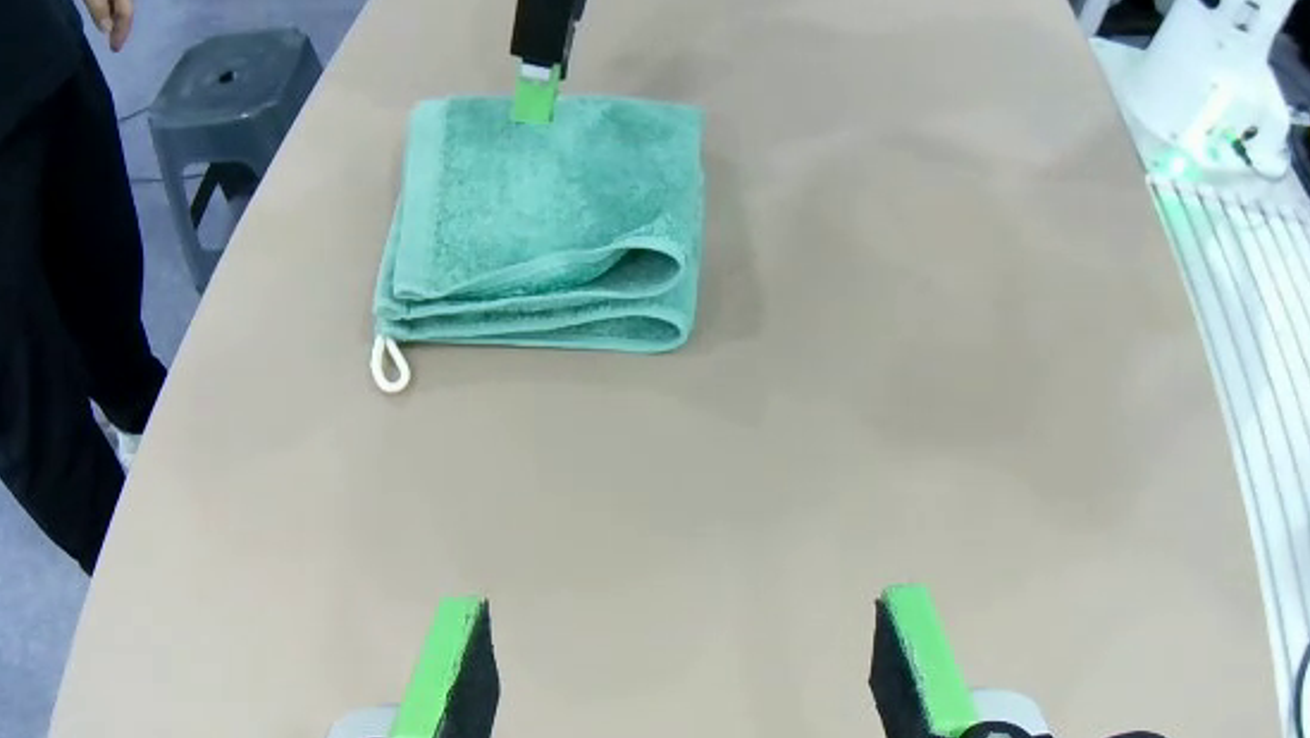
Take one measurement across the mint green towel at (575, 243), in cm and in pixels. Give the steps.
Physical span ≈ 17.2 cm
Opposite edges: (387, 243), (700, 243)
Span in the image = 700 − 387 = 313 px
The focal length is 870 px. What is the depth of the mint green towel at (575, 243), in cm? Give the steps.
Distance from the camera = focal length × physical span / span in the image = 870 × 17.2 / 313 = 47.8 cm
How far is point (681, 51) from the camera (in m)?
0.588
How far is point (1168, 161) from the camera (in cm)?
77.1
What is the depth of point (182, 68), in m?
1.291
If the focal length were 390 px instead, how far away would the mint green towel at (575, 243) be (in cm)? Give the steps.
Distance from the camera = focal length × physical span / span in the image = 390 × 17.2 / 313 = 21.4 cm
